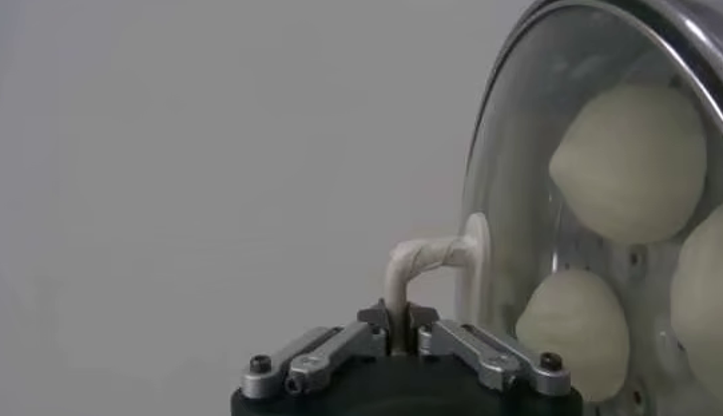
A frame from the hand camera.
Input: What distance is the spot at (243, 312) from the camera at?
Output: Around 500 millimetres.
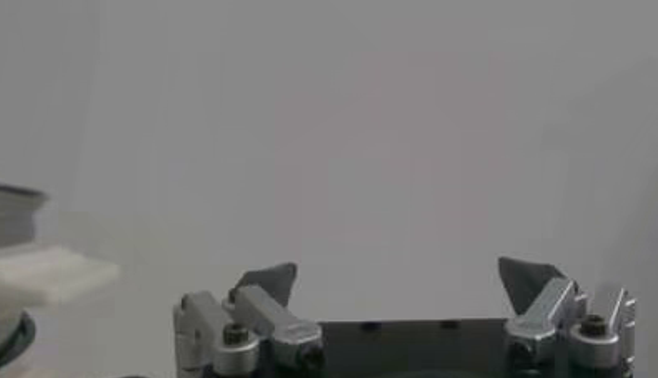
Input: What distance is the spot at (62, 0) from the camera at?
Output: Around 576 millimetres.
